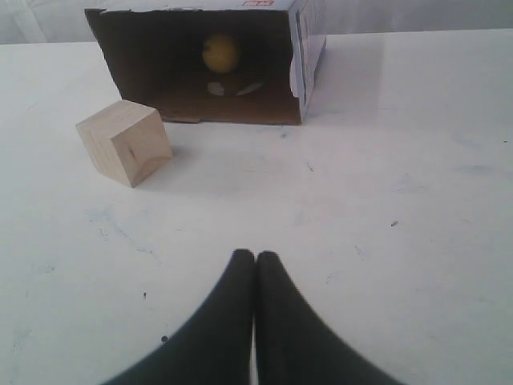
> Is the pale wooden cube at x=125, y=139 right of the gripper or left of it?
Left.
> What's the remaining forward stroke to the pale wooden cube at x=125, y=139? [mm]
Roughly 275 millimetres.
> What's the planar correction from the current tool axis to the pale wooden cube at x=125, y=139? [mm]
Left: 123 millimetres, down: 31 millimetres.
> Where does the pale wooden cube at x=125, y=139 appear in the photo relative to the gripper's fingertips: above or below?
Above.
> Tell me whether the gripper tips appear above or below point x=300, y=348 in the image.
Above.
